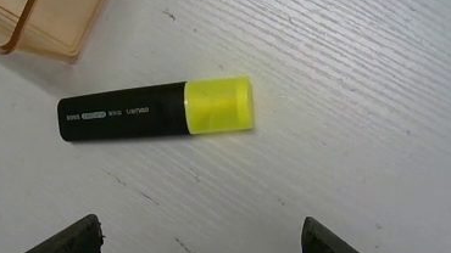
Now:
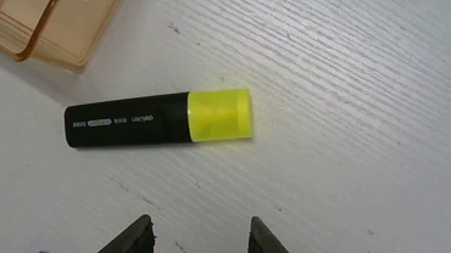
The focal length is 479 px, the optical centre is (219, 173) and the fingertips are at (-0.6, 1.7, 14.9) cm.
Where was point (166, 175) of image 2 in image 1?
[164, 169]
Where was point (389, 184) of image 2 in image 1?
[398, 175]
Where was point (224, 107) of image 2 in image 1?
[223, 97]
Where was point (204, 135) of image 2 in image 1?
[202, 126]
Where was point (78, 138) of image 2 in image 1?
[72, 131]
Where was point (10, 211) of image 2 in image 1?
[6, 206]
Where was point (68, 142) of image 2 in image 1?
[62, 136]
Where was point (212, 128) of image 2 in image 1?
[211, 119]
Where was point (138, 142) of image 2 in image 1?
[134, 135]
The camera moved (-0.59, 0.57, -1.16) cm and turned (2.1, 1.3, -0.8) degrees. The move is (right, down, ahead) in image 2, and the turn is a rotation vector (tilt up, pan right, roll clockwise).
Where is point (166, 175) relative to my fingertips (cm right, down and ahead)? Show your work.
Same point in image 1: (164, 169)
Lens distortion: small
Corrected for the turn = (164, 169) rotated by (-2.1, -1.3, 0.8) degrees = (153, 186)
Parallax in x = 153 − 166 = -13 px
Pixels from centre = 153 − 219 = -66 px
Depth = (focal length × move right − pixels from centre × move ahead) / parallax = (479 × (-0.59) − (-66) × (-1.16)) / (-13) = (-282.61 − 76.56) / (-13) = -359.17 / (-13) = 27.6 cm
Right of the camera = (x − centre x) × depth / focal length = (166 − 219) × 27.6 / 479 = -3.1 cm
Down from the camera = (y − centre y) × depth / focal length = (175 − 173) × 27.6 / 479 = 0.1 cm
From the fingertips = (right, down, depth) − fingertips = (-3.1, 0.1, 27.6) − (-0.6, 1.7, 14.9) = (-2.5, -1.6, 12.7) cm
Would closing now pinch that exact spot? no
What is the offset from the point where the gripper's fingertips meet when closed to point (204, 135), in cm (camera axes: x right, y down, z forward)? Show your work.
Same point in image 1: (202, 126)
Lens distortion: small
Corrected for the turn = (202, 126) rotated by (-2.1, -1.3, 0.8) degrees = (192, 143)
Parallax in x = 192 − 204 = -12 px
Pixels from centre = 192 − 219 = -27 px
Depth = (focal length × move right − pixels from centre × move ahead) / parallax = (479 × (-0.59) − (-27) × (-1.16)) / (-12) = (-282.61 − 31.32) / (-12) = -313.93 / (-12) = 26.2 cm
Right of the camera = (x − centre x) × depth / focal length = (204 − 219) × 26.2 / 479 = -0.8 cm
Down from the camera = (y − centre y) × depth / focal length = (135 − 173) × 26.2 / 479 = -2.1 cm
From the fingertips = (right, down, depth) − fingertips = (-0.8, -2.1, 26.2) − (-0.6, 1.7, 14.9) = (-0.2, -3.8, 11.3) cm
Would closing now pinch that exact spot? no
